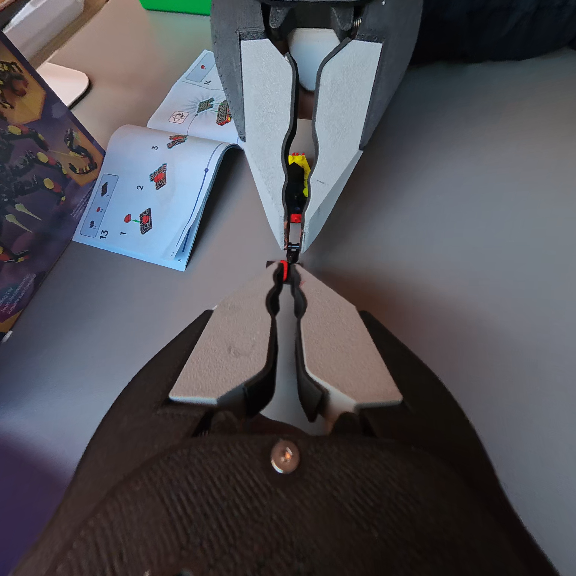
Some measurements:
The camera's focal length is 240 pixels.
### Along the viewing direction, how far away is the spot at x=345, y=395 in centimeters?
Roughly 6.5 centimeters

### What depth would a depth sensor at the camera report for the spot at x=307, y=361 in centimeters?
Roughly 7.5 centimeters

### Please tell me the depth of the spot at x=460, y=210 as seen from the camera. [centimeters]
Roughly 18.6 centimeters

